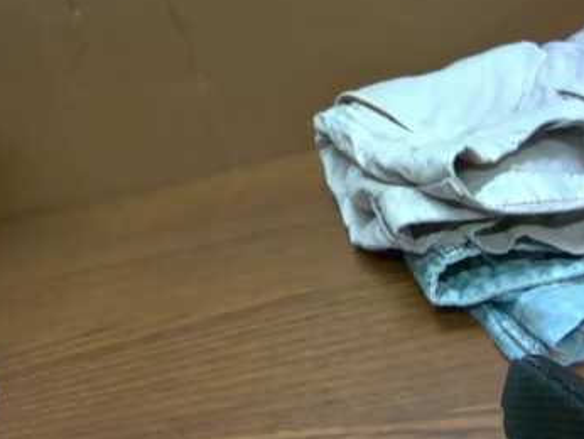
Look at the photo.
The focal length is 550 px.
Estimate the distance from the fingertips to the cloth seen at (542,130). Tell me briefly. Around 30.7 cm, I'd say.
